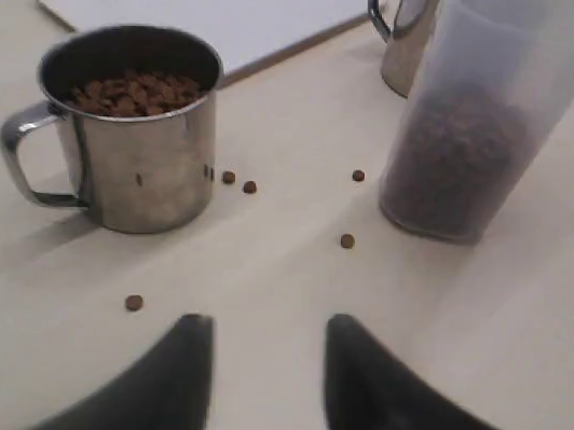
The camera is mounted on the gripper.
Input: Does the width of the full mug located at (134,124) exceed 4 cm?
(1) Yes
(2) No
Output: 1
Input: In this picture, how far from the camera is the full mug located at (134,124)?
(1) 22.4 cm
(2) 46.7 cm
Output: 1
